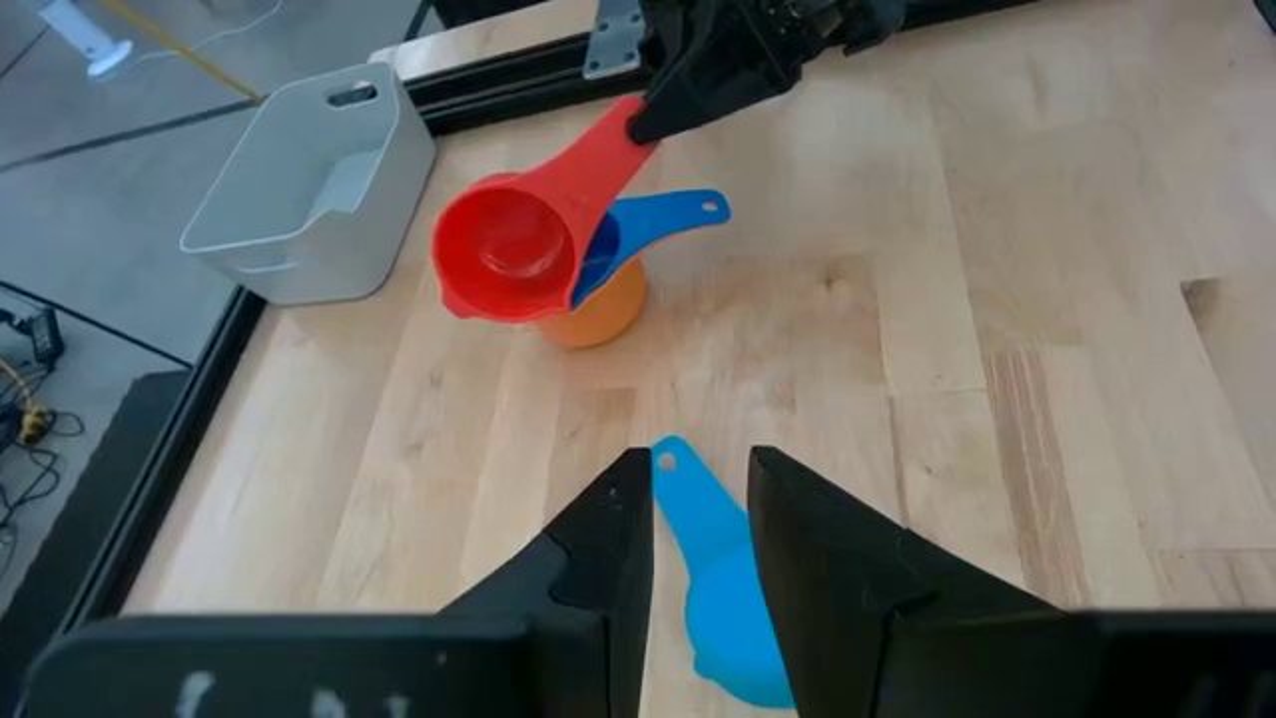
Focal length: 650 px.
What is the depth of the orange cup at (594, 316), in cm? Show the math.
Real size ≈ 6.5 cm
Edge pixels: (556, 342), (644, 284)
Size in the image = sqrt((644 - 556)^2 + (342 - 284)^2) = 105 px
Depth = focal length * real size / size in the image = 650 * 6.5 / 105 = 40.2 cm
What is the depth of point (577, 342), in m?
0.399
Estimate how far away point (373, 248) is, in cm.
49.3
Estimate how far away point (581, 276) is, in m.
0.360
